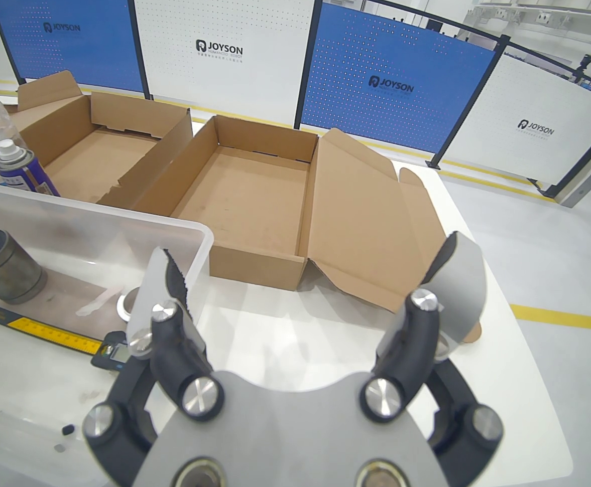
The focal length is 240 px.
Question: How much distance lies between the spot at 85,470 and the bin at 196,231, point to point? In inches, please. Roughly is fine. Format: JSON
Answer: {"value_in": 8}

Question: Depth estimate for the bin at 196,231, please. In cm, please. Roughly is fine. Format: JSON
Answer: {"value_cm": 23}

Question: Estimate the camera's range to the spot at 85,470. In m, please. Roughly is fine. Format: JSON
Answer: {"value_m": 0.17}

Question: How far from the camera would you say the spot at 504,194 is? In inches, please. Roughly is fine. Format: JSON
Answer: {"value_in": 86}

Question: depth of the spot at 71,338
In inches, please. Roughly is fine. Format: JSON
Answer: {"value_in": 9}

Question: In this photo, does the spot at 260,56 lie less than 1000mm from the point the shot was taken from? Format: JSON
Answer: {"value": false}

